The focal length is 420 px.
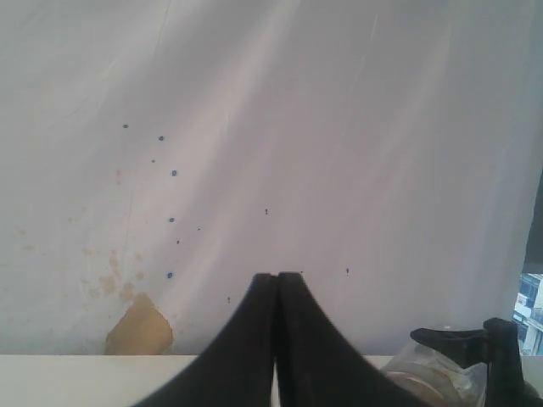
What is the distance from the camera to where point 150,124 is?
70.4 centimetres

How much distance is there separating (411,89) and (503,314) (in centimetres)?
56.7

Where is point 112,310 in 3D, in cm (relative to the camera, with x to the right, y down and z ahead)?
(-28.3, 22.6, 75.2)

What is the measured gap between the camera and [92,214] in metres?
0.712

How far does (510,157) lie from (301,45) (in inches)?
19.77

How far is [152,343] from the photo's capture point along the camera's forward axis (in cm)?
77.9

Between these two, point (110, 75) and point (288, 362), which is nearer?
point (288, 362)

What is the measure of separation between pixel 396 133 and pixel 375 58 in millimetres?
149

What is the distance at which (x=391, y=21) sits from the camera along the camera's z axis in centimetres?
76.8

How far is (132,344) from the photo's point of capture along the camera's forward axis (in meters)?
0.771

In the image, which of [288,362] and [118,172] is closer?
[288,362]

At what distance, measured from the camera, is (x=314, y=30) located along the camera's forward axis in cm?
73.8

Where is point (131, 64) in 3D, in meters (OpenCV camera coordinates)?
(-0.225, -0.193, 0.679)

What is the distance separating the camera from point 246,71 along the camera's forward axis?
2.374 feet

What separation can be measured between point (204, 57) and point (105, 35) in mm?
154

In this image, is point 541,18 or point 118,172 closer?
point 118,172

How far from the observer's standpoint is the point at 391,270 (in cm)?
87.2
